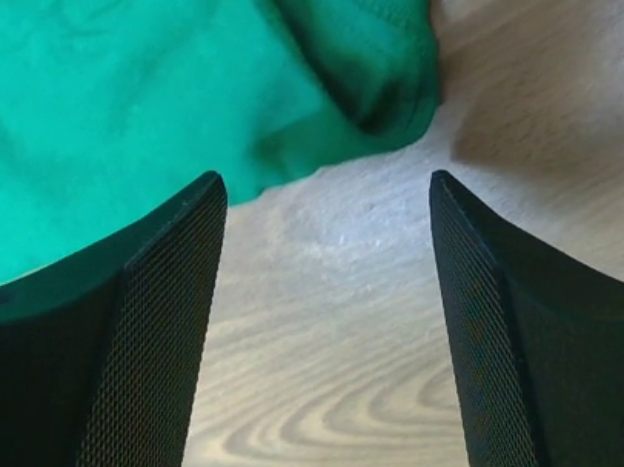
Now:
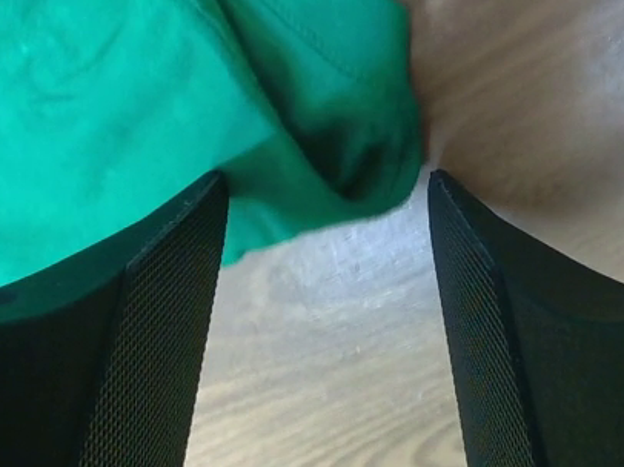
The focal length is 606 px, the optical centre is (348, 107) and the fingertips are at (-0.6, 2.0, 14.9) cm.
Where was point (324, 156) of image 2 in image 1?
[344, 91]
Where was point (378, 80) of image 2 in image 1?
[398, 17]
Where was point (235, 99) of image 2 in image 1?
[259, 33]
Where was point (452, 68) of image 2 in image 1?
[472, 6]
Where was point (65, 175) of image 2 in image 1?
[92, 109]
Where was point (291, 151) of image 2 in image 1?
[312, 86]
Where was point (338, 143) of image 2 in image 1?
[358, 79]
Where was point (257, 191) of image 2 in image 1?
[277, 128]
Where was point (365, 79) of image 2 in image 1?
[385, 15]
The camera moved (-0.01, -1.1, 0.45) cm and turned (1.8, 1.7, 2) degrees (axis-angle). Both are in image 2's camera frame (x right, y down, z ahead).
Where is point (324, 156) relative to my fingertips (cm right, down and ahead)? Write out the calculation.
Same point in image 1: (344, 91)
Lens distortion: small
Corrected for the turn = (344, 91) rotated by (-1.8, -1.7, -2) degrees = (326, 110)
Shift in y = 110 - 156 = -46 px
Pixels from centre = 110 - 107 = 3 px
Depth = (focal length · move down - pixels from centre · move ahead) / shift = (606 · (-1.1) - 3 · 0.45) / (-46) = (-666.6 - 1.35) / (-46) = -667.95 / (-46) = 14.5 cm
Right of the camera = (x - centre x) · depth / focal length = (324 - 348) · 14.5 / 606 = -0.6 cm
Down from the camera = (y - centre y) · depth / focal length = (156 - 107) · 14.5 / 606 = 1.2 cm
Offset = (right, down, depth) - fingertips = (-0.6, 1.2, 14.5) - (-0.6, 2.0, 14.9) = (0.0, -0.8, -0.4) cm
Between the fingers? yes
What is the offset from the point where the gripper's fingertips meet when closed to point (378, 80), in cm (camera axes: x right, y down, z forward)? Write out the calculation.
Same point in image 1: (398, 17)
Lens distortion: small
Corrected for the turn = (398, 17) rotated by (-1.8, -1.7, -2) degrees = (377, 35)
Shift in y = 35 - 80 = -45 px
Pixels from centre = 35 - 107 = -72 px
Depth = (focal length · move down - pixels from centre · move ahead) / shift = (606 · (-1.1) - (-72) · 0.45) / (-45) = (-666.6 - (-32.4)) / (-45) = -634.2 / (-45) = 14.1 cm
Right of the camera = (x - centre x) · depth / focal length = (378 - 348) · 14.1 / 606 = 0.7 cm
Down from the camera = (y - centre y) · depth / focal length = (80 - 107) · 14.1 / 606 = -0.6 cm
Offset = (right, down, depth) - fingertips = (0.7, -0.6, 14.1) - (-0.6, 2.0, 14.9) = (1.3, -2.6, -0.8) cm
Between the fingers? no
